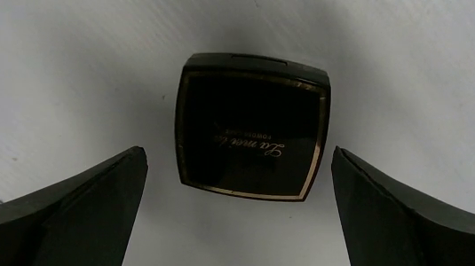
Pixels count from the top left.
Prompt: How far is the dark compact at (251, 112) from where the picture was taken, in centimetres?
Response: 14.5

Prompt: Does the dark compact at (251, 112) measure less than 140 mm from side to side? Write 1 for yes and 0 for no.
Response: 1

